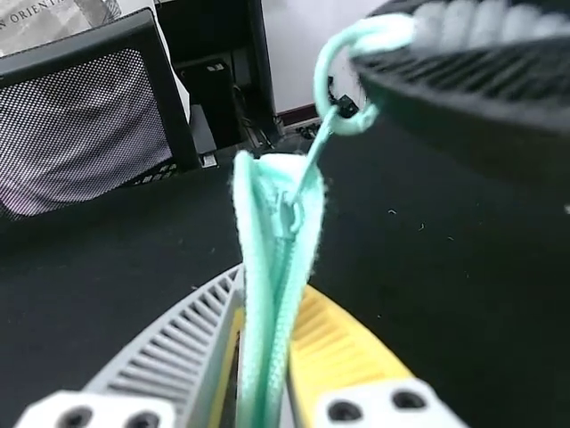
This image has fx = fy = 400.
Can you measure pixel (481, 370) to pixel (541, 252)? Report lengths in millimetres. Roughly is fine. Roughly 149 mm
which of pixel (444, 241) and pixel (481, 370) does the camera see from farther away Pixel (444, 241)
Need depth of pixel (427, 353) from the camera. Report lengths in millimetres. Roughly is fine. Roughly 321 mm
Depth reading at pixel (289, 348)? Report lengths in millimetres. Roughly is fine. Roughly 92 mm
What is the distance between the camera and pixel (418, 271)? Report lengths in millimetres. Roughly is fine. Roughly 384 mm
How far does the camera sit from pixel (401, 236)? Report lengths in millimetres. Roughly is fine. Roughly 420 mm
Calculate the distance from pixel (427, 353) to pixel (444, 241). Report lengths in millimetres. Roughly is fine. Roughly 131 mm
